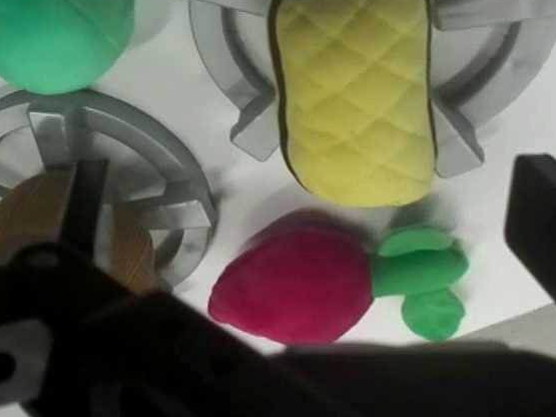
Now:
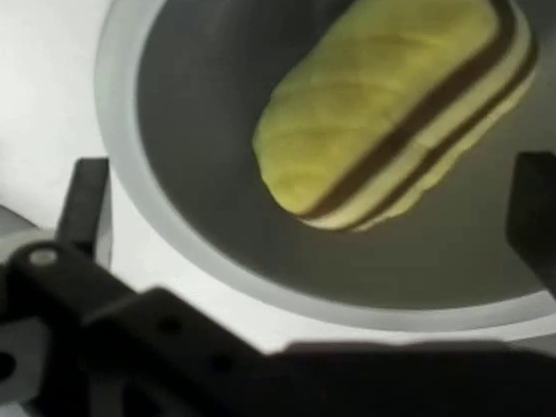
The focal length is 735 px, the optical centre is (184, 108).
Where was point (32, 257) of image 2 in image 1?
on the gripper
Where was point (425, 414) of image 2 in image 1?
on the gripper
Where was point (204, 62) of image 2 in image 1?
out of view
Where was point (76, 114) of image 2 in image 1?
out of view
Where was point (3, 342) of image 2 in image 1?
on the gripper
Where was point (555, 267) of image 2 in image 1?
on the gripper
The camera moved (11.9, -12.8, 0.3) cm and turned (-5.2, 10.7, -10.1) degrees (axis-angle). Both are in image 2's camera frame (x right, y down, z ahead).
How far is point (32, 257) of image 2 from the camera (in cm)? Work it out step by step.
Match in image 1: it moves with the camera, so can't triangulate
Depth by eye ≈ 11.4 cm
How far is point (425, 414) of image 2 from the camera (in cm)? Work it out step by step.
Match in image 1: it moves with the camera, so can't triangulate
Depth by eye ≈ 8.5 cm
